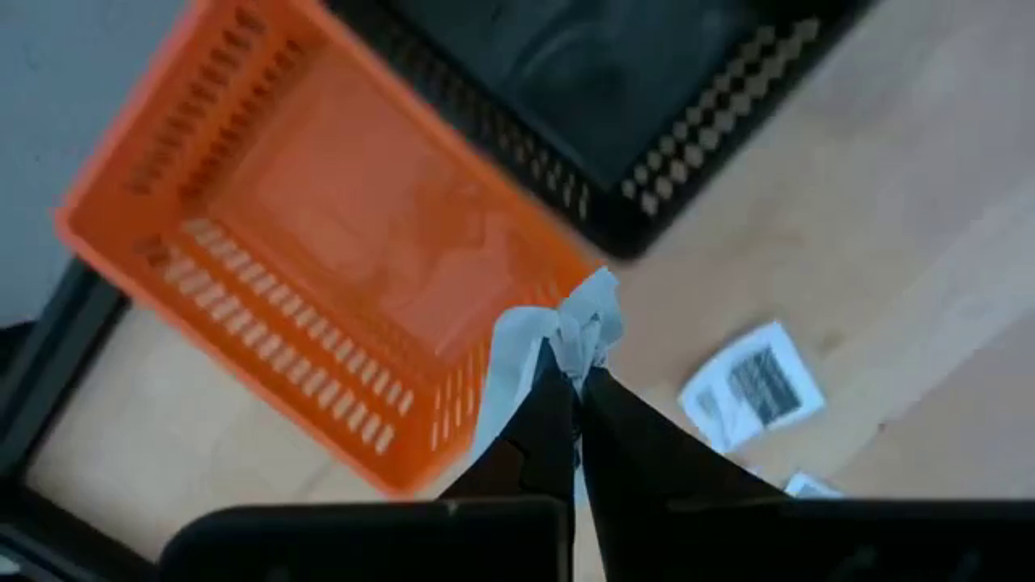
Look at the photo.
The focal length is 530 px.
Question: If someone slid the small white packet at [749, 395] over to the orange bin at [288, 210], would it travel up or down in the frame?
(a) down
(b) up
Answer: (b) up

Question: Taking the orange bin at [288, 210] as the fixed target, in which direction, right or left, must the small white packet at [749, 395] travel within the frame?
(a) right
(b) left
Answer: (b) left

Question: Can you tell me if the small white packet at [749, 395] is narrow enough for a gripper that opens to 10cm?
(a) Yes
(b) No
Answer: (a) Yes

